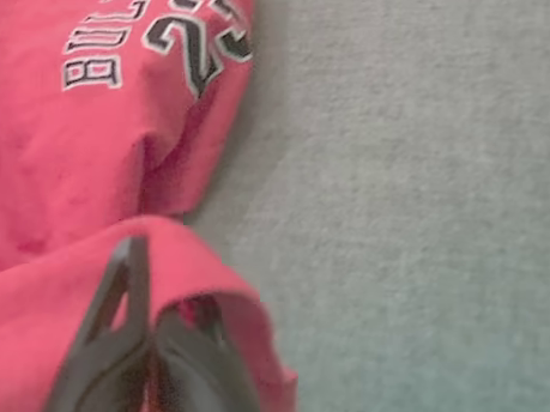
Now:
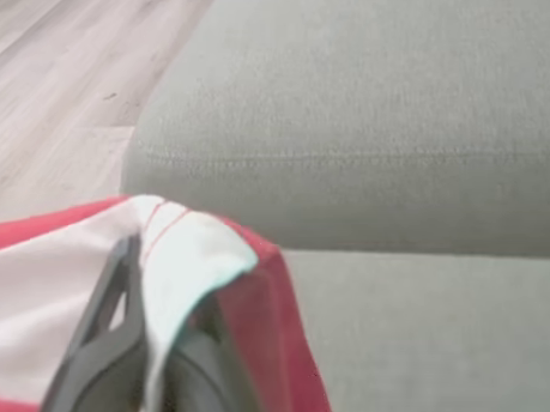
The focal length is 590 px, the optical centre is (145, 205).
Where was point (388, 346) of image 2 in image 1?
out of view
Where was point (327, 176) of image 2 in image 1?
out of view
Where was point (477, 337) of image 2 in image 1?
out of view
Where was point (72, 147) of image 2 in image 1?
out of view
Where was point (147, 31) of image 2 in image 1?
out of view
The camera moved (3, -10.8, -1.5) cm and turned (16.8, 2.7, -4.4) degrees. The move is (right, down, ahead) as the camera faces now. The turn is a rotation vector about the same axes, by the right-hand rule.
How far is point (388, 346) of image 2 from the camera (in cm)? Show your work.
Match in image 1: out of view, so can't triangulate
Estimated depth: about 27.4 cm
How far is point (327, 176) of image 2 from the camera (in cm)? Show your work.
Match in image 1: out of view, so can't triangulate
Estimated depth: about 47.8 cm
